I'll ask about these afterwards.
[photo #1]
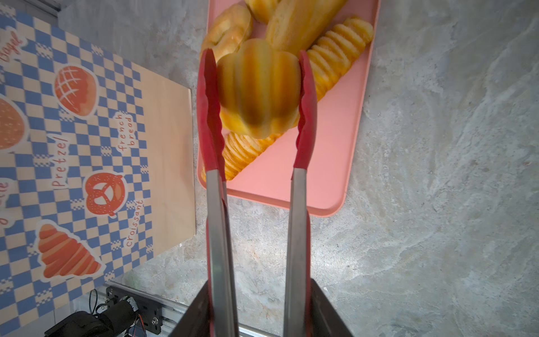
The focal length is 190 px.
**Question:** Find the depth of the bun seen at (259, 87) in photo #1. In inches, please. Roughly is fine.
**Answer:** 4 inches.

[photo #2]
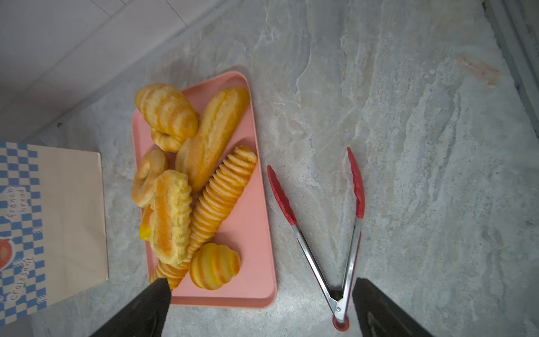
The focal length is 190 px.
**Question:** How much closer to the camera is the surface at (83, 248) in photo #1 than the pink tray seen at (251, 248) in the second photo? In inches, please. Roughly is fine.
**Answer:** 4 inches.

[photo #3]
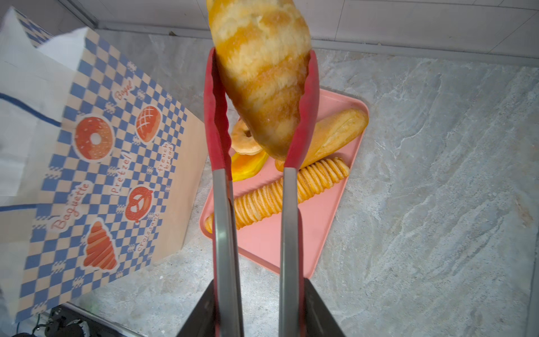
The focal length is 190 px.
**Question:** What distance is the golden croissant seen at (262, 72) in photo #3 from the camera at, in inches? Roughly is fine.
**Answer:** 4 inches.

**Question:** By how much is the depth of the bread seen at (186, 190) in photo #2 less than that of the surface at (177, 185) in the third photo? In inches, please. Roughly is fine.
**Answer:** 3 inches.

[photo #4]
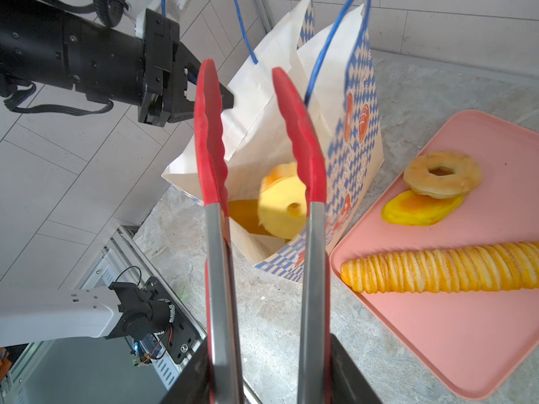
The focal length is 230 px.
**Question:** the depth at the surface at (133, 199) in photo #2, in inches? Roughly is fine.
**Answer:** 14 inches.

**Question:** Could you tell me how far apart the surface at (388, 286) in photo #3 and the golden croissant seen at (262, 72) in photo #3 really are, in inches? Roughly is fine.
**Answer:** 17 inches.

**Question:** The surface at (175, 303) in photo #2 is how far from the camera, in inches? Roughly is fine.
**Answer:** 15 inches.

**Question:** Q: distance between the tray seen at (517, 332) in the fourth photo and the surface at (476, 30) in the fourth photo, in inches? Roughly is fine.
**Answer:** 19 inches.

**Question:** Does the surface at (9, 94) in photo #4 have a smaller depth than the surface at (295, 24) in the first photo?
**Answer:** Yes.

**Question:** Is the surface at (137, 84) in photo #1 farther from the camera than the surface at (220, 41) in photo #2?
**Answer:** No.

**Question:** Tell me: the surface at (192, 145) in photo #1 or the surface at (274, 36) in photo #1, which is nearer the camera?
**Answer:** The surface at (274, 36) in photo #1.

